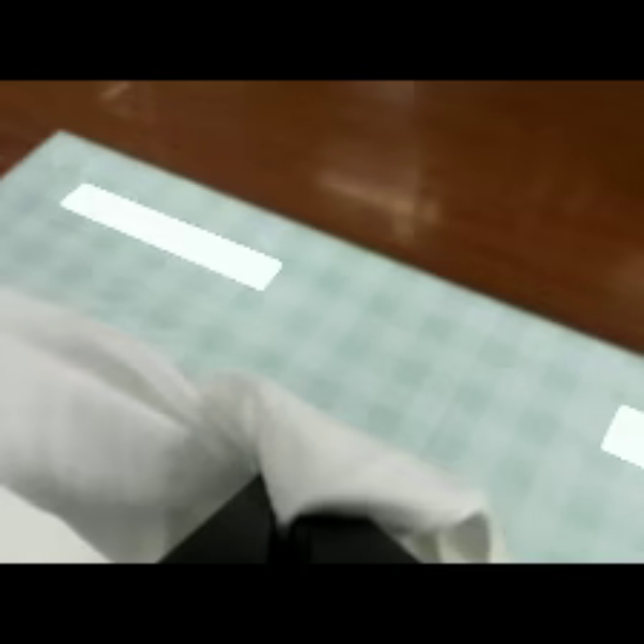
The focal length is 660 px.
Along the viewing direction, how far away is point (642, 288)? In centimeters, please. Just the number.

57.0

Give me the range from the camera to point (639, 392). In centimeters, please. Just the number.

48.9

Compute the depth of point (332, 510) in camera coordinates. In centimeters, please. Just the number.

16.2

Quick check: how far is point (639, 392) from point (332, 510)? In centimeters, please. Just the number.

41.4

